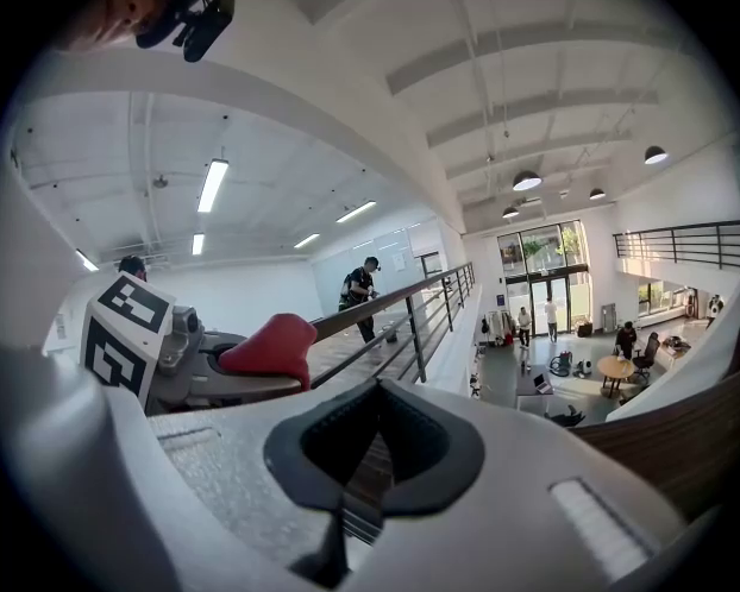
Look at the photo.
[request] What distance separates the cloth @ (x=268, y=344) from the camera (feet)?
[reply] Roughly 0.5 ft from the viewpoint.
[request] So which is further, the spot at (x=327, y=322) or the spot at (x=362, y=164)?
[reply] The more distant is the spot at (x=362, y=164).
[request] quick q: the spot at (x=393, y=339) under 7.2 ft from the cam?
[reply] no
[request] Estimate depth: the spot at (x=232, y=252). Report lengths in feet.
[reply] Approximately 15.6 ft.
